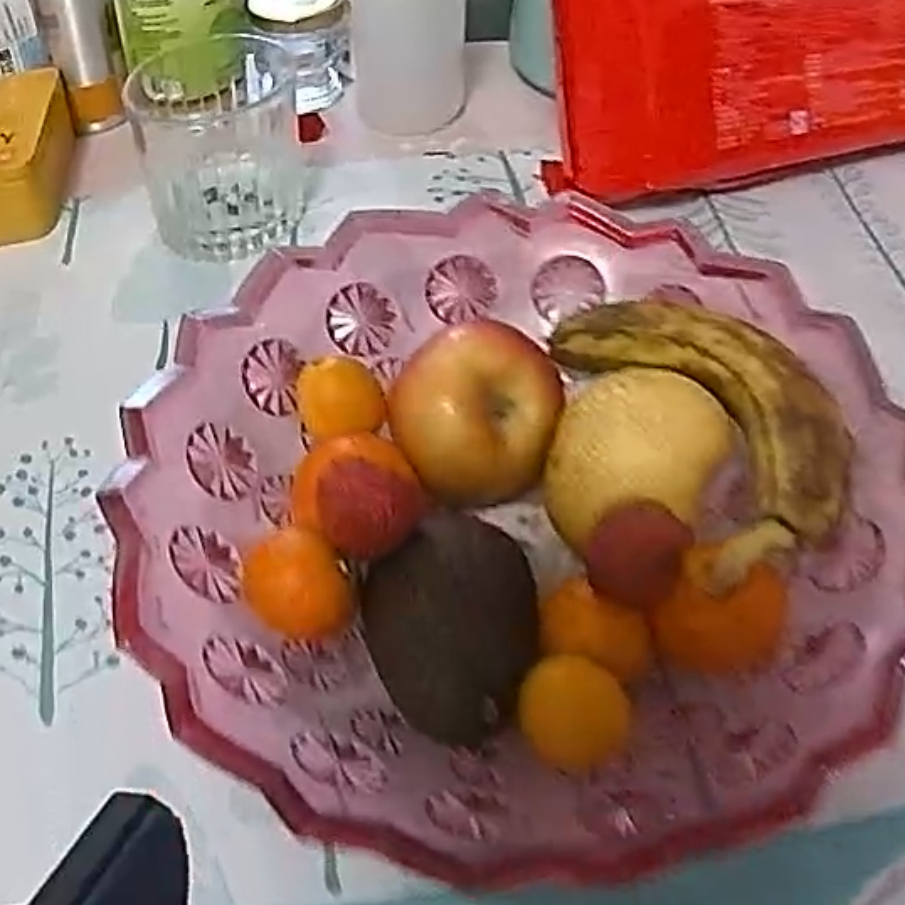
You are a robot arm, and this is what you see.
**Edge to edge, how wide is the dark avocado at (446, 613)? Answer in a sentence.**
A grasp on the dark avocado at (446, 613) requires a jaw opening of about 54 mm.

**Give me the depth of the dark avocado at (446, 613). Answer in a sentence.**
Seen from the camera, the dark avocado at (446, 613) lies at a depth of 309 mm.

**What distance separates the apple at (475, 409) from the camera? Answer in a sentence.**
In this image, the depth of the apple at (475, 409) is roughly 355 mm.

